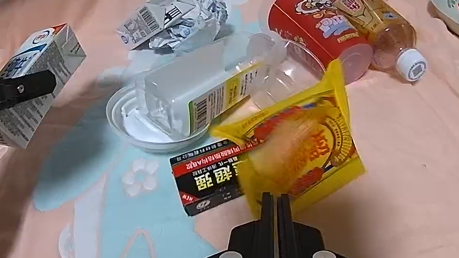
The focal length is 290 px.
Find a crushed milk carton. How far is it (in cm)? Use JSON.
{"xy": [152, 22], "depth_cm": 30.8}
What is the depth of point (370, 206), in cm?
19.5
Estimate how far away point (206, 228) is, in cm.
19.1
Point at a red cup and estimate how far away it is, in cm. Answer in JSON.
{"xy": [318, 24], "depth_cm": 26.4}
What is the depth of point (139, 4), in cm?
40.9
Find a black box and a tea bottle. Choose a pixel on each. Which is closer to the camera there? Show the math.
Black box: at (209, 180), depth ≈ 19.5 cm
Tea bottle: at (375, 24), depth ≈ 27.5 cm
Compare the depths: 19.5 < 27.5
Closer: black box
